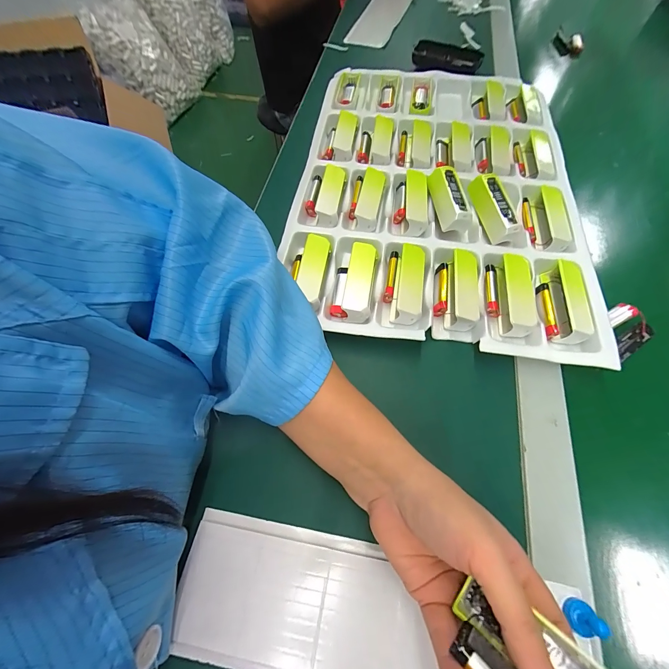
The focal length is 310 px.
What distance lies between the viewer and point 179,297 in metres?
0.19

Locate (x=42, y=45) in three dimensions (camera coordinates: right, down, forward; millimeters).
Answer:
(-1015, -1008, 1091)

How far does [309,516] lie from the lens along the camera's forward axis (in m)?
0.23

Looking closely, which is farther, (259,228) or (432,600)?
(259,228)

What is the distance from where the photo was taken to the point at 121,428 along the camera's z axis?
0.546ft

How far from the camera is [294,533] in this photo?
0.748 feet

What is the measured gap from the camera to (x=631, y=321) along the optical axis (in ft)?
0.98

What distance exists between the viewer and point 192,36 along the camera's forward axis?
2016mm

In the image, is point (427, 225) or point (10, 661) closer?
point (10, 661)

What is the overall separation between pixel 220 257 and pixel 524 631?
0.885 feet

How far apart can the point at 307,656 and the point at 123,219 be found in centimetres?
28.1

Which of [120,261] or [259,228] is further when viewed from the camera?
[259,228]

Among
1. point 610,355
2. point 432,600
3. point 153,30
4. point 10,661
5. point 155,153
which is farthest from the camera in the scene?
point 153,30

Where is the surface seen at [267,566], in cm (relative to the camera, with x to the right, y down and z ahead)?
(-4.6, 16.0, 21.9)

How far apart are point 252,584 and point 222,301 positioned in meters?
0.19

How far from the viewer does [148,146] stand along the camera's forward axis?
0.21 m

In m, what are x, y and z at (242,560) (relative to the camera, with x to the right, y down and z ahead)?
(-0.063, 0.157, 0.221)

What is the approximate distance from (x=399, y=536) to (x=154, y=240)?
23.2 centimetres

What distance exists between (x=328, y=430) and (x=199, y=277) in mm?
135

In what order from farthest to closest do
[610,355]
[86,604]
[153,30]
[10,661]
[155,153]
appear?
[153,30]
[610,355]
[155,153]
[86,604]
[10,661]

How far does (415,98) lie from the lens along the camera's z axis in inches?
16.96

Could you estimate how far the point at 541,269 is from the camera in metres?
0.31

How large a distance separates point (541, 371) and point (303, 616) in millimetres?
265
